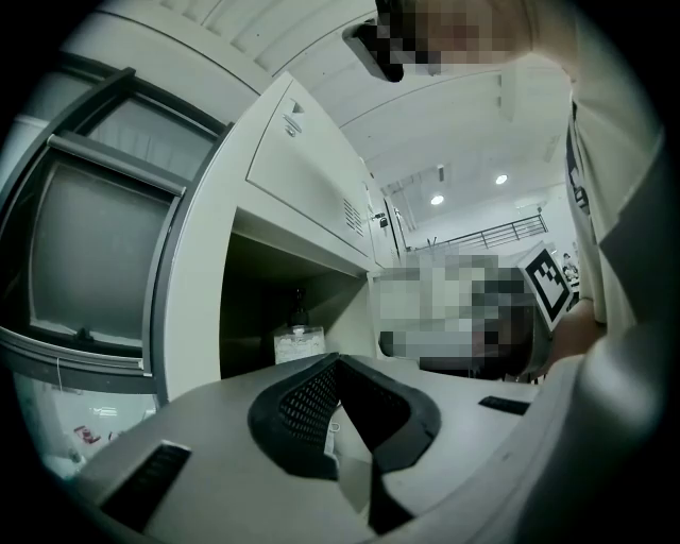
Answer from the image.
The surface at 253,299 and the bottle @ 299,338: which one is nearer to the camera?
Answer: The bottle @ 299,338.
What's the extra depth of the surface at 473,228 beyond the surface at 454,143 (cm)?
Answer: About 372.8 cm.
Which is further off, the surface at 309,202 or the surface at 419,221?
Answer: The surface at 419,221.
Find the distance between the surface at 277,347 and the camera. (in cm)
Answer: About 18.9 cm.
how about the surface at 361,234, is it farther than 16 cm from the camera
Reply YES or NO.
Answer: YES.
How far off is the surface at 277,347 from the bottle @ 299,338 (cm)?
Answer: About 3.4 cm.
